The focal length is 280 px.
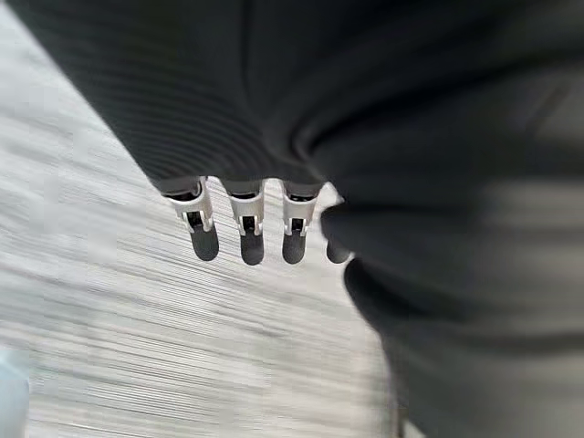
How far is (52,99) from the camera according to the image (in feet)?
1.489

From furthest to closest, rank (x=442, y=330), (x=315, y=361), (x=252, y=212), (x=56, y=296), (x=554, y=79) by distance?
(x=315, y=361), (x=56, y=296), (x=252, y=212), (x=442, y=330), (x=554, y=79)

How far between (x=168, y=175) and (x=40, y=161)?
19.89 inches

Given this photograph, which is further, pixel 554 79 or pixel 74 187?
pixel 74 187

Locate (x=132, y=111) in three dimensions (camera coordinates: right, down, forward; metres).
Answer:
(-0.038, -0.028, 0.066)

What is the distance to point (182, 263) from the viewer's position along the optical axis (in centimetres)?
51.4

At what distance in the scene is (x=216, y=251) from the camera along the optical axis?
171 mm

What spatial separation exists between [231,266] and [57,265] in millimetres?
266

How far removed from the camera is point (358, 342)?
63.9 centimetres

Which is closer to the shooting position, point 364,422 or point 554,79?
point 554,79

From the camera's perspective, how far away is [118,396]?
1.522 feet

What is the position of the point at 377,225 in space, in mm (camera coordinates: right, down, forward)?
(18, -2, 65)

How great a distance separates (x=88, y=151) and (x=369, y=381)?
2.317 ft

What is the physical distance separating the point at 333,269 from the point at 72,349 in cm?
47.7

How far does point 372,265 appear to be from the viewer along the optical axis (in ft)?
0.244

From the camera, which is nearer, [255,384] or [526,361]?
[526,361]

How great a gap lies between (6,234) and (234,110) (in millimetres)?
548

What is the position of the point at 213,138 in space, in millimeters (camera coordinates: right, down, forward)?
(-23, -26, 75)

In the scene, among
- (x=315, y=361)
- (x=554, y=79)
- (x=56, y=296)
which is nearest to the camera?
(x=554, y=79)

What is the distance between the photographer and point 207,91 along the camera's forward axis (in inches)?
2.39

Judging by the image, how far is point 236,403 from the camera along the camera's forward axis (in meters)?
0.533

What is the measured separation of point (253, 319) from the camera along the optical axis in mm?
554

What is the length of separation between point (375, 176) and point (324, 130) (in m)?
0.015
